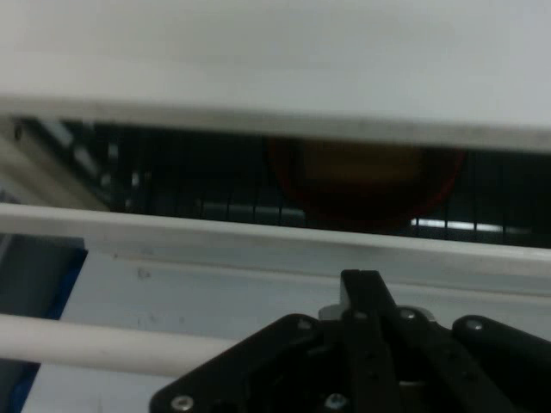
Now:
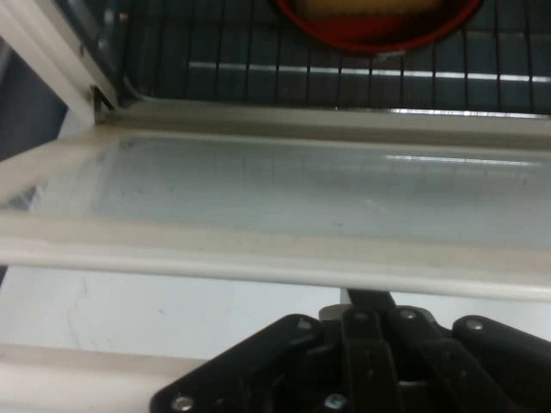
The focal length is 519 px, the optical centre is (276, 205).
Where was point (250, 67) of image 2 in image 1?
[257, 209]
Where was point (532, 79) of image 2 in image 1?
[505, 230]
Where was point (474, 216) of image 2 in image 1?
hidden
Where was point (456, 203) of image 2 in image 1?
hidden
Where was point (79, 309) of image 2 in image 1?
out of view
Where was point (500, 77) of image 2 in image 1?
[477, 227]
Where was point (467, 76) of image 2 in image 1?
[447, 224]
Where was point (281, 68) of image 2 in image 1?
[283, 210]
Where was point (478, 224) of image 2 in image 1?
hidden
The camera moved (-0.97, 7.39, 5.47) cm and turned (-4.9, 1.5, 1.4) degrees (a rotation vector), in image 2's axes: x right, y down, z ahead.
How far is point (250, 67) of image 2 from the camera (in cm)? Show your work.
Match in image 1: (257, 209)
Lens distortion: small
Corrected for the turn = (257, 209) rotated by (4.9, -1.5, -1.4) degrees = (243, 165)
Shift in y = 165 − 67 = 98 px
Pixels from centre = 165 − 205 = -40 px
Depth = (focal length × move down − pixels from centre × move ahead) / shift = (519 × 7.39 − (-40) × 5.47) / 98 = (3835.41 − (-218.8)) / 98 = 4054.21 / 98 = 41.4 cm
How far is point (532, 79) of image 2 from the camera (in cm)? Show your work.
Match in image 1: (505, 230)
Lens distortion: small
Corrected for the turn = (505, 230) rotated by (4.9, -1.5, -1.4) degrees = (489, 180)
Shift in y = 180 − 79 = 101 px
Pixels from centre = 180 − 205 = -25 px
Depth = (focal length × move down − pixels from centre × move ahead) / shift = (519 × 7.39 − (-25) × 5.47) / 101 = (3835.41 − (-136.75)) / 101 = 3972.16 / 101 = 39.3 cm
